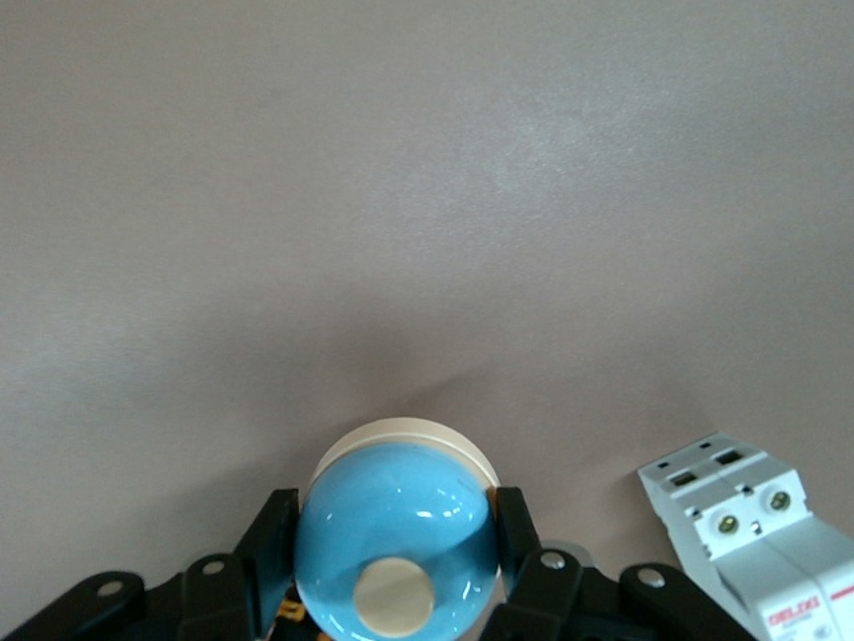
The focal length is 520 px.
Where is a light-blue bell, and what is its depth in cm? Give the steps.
Position in the image: (391, 521)
Opposite edges: (298, 529), (495, 529)
Span in the image = 495 - 298 = 197 px
Actual span ≈ 5.2 cm
Distance = focal length * actual span / span in the image = 520 * 5.2 / 197 = 13.7 cm
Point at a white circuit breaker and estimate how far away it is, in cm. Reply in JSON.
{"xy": [746, 536], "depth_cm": 16.0}
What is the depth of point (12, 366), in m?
0.191
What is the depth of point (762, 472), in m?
0.165
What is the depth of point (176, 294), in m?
0.189
